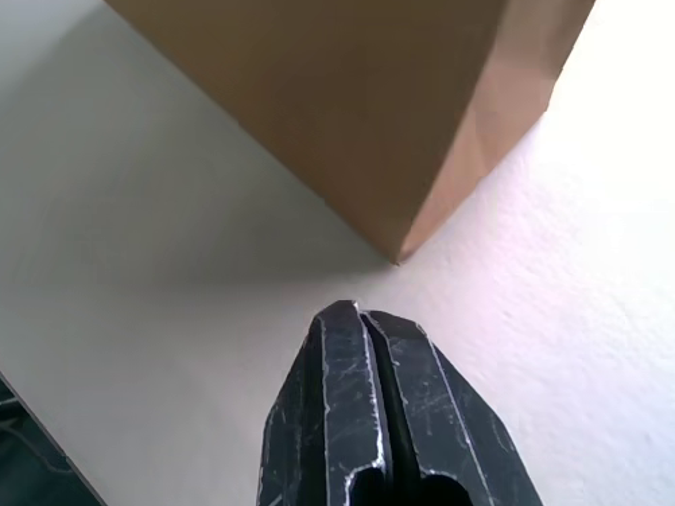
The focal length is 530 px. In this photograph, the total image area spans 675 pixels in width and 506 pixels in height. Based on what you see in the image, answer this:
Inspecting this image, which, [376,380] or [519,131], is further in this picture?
[519,131]

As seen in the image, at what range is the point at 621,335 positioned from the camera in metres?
0.158

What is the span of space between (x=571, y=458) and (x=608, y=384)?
2.4 centimetres

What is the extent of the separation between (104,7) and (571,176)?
19.9 centimetres

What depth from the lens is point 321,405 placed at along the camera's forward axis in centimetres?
6.4

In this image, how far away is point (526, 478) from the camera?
61mm

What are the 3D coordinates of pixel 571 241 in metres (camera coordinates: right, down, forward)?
(0.074, -0.004, 0.171)

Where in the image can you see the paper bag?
(338,74)

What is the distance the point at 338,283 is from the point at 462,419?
0.101 meters

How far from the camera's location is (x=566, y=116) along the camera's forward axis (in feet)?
0.631

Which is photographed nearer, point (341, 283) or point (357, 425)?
point (357, 425)

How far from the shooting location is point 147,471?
0.142 meters

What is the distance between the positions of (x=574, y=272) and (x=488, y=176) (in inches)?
1.62

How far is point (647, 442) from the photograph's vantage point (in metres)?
0.144

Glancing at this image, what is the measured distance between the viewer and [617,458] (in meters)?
0.142

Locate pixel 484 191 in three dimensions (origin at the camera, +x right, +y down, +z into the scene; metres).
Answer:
(0.048, -0.020, 0.177)

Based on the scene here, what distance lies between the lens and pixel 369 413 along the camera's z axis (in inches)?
2.50
